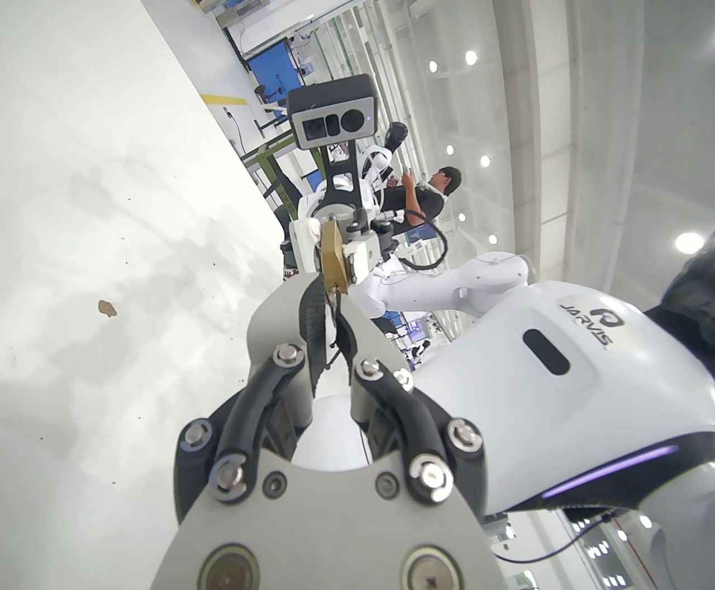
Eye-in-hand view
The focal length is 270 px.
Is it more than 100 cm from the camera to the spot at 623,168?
Yes
